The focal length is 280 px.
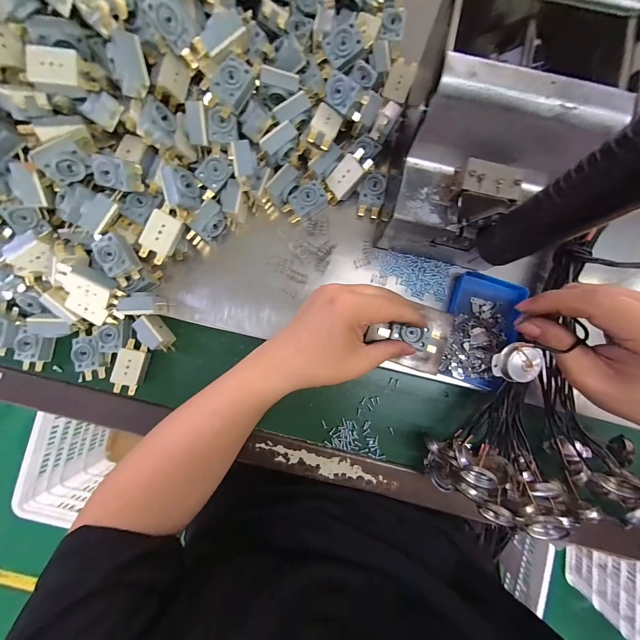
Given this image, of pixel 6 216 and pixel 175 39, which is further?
pixel 6 216

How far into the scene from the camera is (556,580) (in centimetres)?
107.9

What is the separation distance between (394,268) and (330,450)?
218 mm

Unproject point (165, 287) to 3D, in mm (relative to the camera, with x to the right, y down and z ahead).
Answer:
(-173, -36, 308)

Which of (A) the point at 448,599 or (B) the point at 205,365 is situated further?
(B) the point at 205,365

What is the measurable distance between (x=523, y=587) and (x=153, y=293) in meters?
1.215

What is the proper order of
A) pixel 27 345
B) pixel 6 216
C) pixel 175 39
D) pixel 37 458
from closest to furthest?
1. pixel 175 39
2. pixel 6 216
3. pixel 27 345
4. pixel 37 458

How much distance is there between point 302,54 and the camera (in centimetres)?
27.3

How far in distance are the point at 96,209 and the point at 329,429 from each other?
1.066ft

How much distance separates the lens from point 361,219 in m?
0.314

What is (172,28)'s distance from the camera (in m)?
0.236

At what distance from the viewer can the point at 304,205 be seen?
0.295 m

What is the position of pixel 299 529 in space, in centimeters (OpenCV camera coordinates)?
(-2.0, 19.8, 26.1)

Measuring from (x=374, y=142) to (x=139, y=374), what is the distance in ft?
1.189

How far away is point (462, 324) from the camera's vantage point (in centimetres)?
29.8

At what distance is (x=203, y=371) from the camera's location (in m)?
0.321

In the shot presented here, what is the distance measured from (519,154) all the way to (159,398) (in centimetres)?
41.3

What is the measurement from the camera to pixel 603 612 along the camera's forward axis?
3.005 feet

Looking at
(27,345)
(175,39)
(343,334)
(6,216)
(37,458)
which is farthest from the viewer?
(37,458)

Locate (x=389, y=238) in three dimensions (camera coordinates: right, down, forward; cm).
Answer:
(6.9, -8.2, 27.7)

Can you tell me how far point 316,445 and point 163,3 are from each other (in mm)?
432

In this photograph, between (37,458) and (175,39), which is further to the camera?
(37,458)

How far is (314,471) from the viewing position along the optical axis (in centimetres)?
31.0
